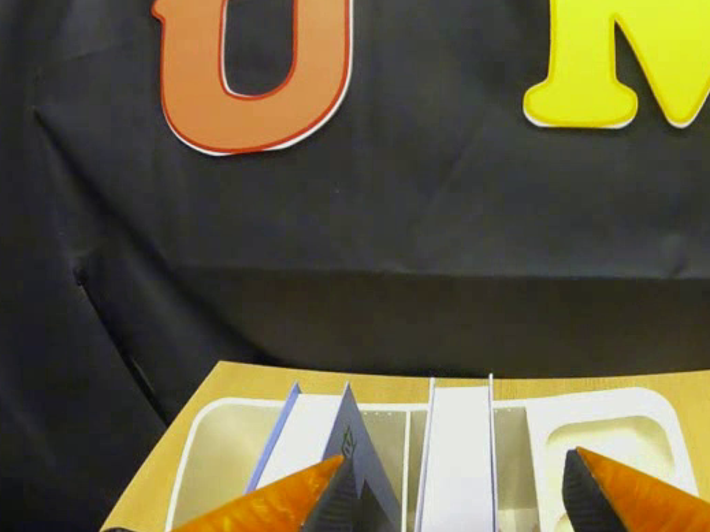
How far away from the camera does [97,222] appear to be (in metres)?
0.585

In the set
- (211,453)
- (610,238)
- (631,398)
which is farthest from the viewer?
(610,238)

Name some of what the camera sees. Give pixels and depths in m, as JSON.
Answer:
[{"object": "upright white book", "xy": [454, 516], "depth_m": 0.137}]

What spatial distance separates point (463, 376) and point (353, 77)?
424 millimetres

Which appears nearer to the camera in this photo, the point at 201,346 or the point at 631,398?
the point at 631,398

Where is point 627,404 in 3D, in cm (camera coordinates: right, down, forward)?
(16.7, 10.1, 22.1)

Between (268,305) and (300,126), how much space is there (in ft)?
0.841

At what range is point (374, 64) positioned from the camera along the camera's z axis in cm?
38.6

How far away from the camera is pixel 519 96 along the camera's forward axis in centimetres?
35.9

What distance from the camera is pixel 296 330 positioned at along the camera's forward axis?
1.852ft

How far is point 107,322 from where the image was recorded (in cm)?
66.6

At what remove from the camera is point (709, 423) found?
1.096ft

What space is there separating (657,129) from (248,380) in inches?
23.46

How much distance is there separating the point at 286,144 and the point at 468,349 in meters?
0.342

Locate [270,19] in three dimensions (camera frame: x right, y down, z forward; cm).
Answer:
(-10.9, -29.5, 39.2)

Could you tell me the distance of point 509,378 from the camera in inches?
20.07

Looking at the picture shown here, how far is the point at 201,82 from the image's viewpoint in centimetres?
44.2

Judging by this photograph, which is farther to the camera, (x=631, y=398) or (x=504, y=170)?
(x=504, y=170)
